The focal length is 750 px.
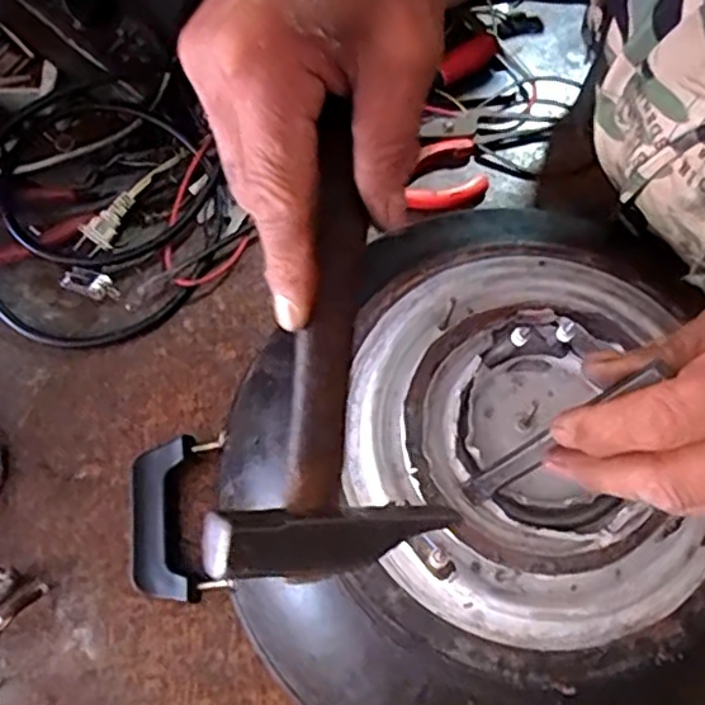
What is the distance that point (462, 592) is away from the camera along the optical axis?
350 millimetres

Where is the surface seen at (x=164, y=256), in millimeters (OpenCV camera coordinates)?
(-142, -72, 565)

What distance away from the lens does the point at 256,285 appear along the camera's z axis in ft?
1.847

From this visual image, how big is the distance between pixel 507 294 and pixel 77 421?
1.046 ft

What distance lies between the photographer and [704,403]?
0.244 meters

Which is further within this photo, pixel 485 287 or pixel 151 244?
pixel 151 244

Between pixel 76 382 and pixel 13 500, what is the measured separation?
91mm

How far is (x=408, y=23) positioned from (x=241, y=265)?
35.0cm

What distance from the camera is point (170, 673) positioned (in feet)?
1.545

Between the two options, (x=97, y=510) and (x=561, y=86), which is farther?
(x=561, y=86)

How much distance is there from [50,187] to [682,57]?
0.450 m

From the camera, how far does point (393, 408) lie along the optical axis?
381 mm

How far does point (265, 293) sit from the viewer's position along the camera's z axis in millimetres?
561

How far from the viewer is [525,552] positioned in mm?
353

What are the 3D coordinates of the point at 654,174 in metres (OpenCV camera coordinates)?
(0.163, -0.096, 0.405)

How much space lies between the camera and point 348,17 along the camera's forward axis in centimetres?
22.4

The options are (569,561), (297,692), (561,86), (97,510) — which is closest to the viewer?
(569,561)

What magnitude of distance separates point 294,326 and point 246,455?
177 millimetres

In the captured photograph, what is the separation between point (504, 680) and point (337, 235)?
0.736 ft

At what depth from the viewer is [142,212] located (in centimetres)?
57.2

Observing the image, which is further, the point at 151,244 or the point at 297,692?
the point at 151,244

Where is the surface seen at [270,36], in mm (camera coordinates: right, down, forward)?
(-23, -89, 211)

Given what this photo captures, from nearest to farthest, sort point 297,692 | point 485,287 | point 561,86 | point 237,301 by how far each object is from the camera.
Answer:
1. point 485,287
2. point 297,692
3. point 237,301
4. point 561,86
